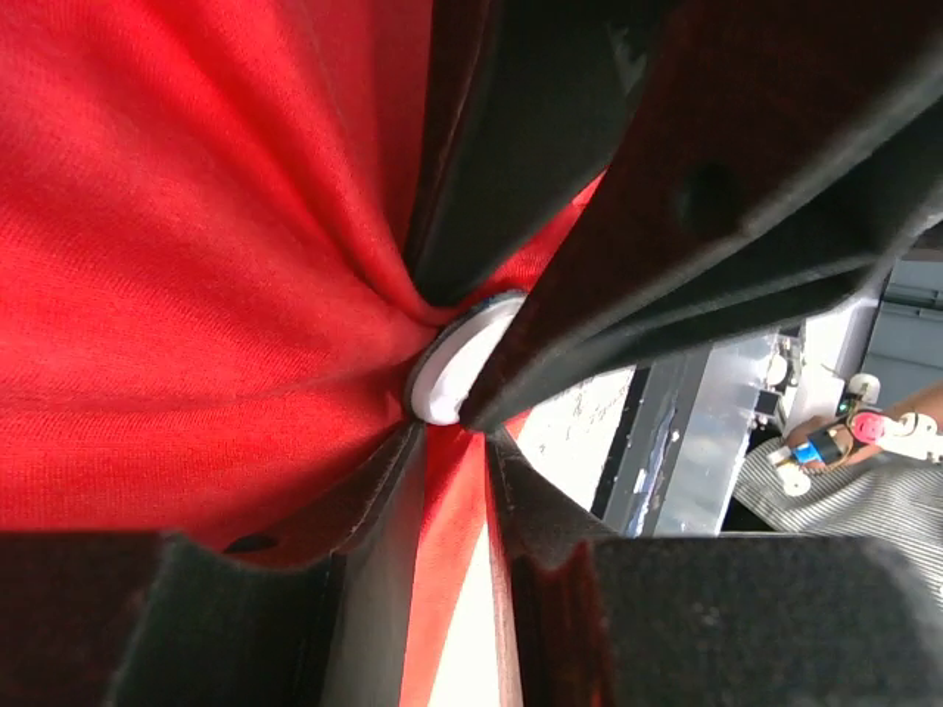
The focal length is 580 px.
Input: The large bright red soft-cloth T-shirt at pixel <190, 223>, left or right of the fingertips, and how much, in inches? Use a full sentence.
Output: For the fingers to line up with the large bright red soft-cloth T-shirt at pixel <190, 223>, the hand should shift 1.3 inches left.
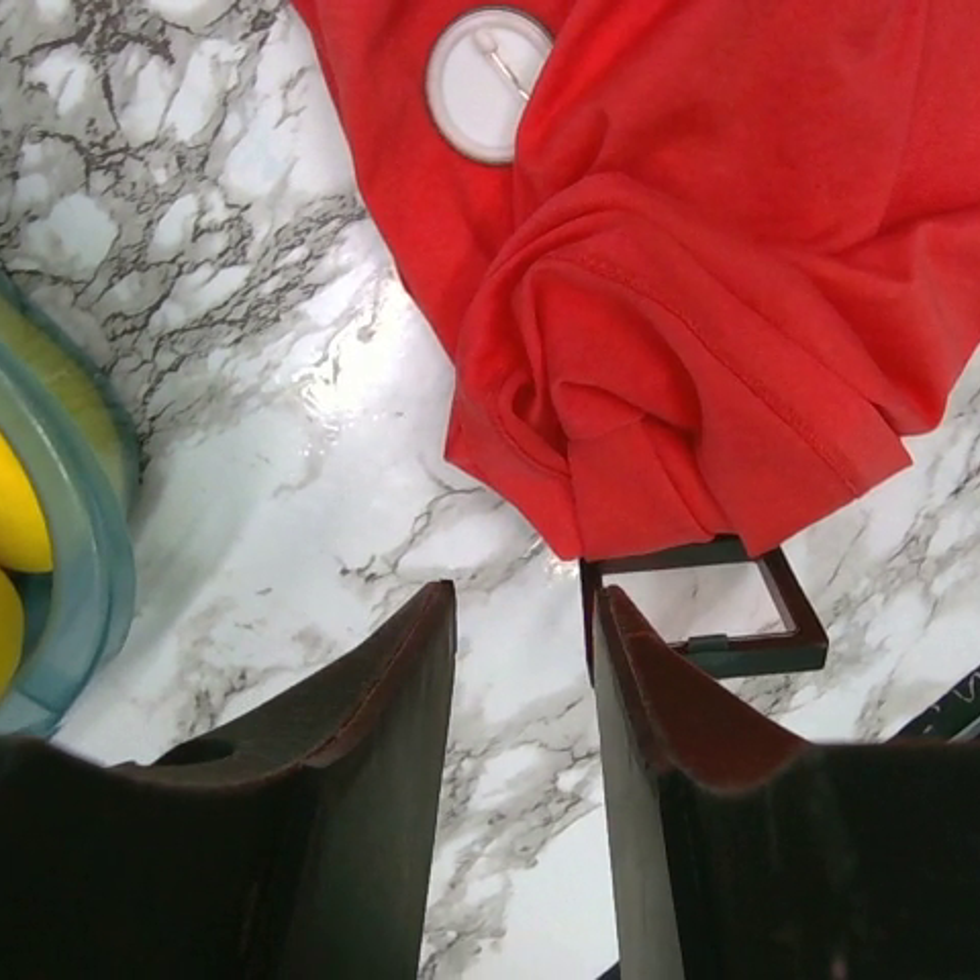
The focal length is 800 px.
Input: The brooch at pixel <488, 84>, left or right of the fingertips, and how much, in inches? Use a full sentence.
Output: For the fingers to line up with the brooch at pixel <488, 84>, the hand should shift 0.5 inches left.
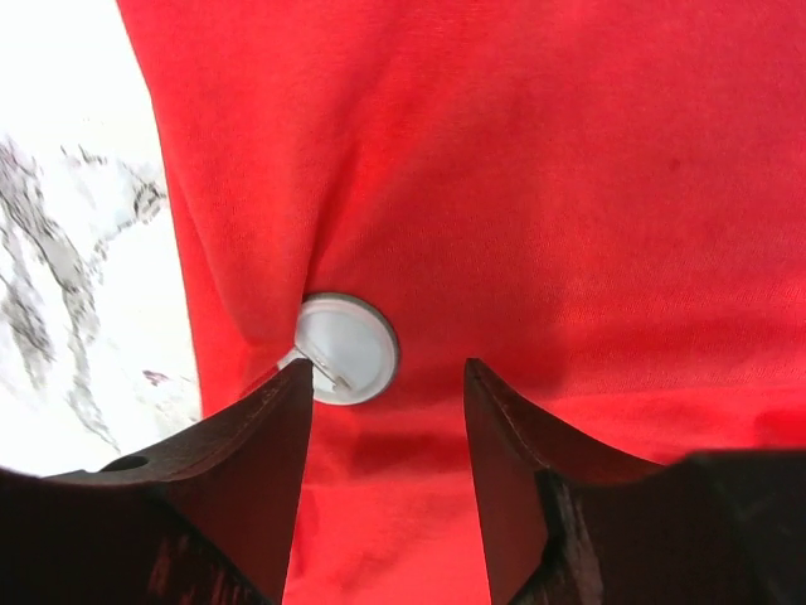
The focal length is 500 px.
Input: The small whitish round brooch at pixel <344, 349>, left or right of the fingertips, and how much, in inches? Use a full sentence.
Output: For the fingers to line up with the small whitish round brooch at pixel <344, 349>, the hand should shift 0.6 inches left.
